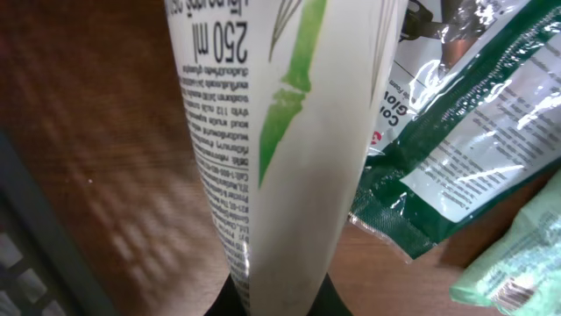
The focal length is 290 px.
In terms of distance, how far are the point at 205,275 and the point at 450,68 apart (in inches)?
9.66

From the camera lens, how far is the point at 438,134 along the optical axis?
0.15 meters

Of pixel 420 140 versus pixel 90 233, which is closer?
pixel 420 140

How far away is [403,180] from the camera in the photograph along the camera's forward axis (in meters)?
0.17

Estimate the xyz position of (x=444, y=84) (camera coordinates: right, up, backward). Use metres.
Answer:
(0.081, 0.037, -0.140)

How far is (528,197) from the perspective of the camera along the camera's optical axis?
0.16m

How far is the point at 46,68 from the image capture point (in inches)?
8.24

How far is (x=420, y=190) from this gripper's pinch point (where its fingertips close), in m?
0.11

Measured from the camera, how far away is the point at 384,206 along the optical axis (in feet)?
0.59

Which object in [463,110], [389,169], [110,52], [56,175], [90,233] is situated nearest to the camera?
[463,110]

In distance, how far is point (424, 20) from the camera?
0.13 meters

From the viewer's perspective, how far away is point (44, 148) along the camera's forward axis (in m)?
0.24

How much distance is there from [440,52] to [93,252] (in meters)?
0.34

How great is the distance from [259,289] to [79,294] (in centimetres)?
29.8

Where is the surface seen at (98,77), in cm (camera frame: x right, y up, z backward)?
(-13.1, 5.8, -20.2)

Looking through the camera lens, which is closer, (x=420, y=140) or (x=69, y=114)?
(x=420, y=140)

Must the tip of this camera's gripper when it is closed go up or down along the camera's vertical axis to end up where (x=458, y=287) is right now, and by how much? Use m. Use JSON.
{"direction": "down", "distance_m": 0.051}

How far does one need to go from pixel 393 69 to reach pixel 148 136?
6.80 inches

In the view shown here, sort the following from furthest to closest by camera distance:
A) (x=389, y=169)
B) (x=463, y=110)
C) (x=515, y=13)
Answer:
(x=389, y=169) → (x=463, y=110) → (x=515, y=13)

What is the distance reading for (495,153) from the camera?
149mm

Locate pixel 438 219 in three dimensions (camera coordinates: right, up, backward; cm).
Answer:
(9.7, -3.7, -17.4)

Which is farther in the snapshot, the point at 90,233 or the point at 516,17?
the point at 90,233

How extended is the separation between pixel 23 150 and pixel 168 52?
0.595 feet

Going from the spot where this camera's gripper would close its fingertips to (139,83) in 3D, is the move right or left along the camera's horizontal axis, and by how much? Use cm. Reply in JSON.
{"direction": "left", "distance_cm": 9.7}

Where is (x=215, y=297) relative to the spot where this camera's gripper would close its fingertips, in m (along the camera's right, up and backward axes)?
(-0.062, -0.097, -0.173)

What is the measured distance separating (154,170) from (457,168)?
20.8cm

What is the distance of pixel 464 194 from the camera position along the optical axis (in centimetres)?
16.3
